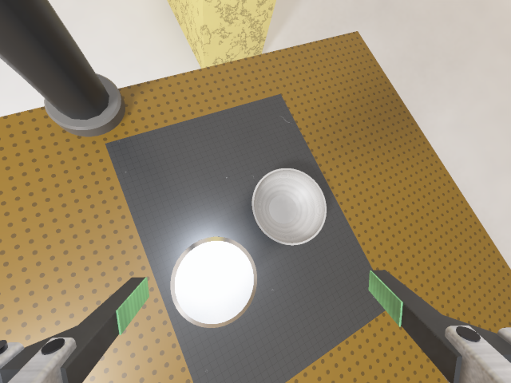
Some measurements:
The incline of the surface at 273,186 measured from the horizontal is 38°.
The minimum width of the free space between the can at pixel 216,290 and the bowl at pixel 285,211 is 4 cm.
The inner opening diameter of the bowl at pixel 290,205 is 10 cm.
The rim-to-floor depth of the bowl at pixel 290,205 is 3 cm.
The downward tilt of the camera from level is 71°.
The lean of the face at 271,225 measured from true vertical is 55°.
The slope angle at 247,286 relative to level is 0°.
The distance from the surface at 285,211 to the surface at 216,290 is 17 cm.
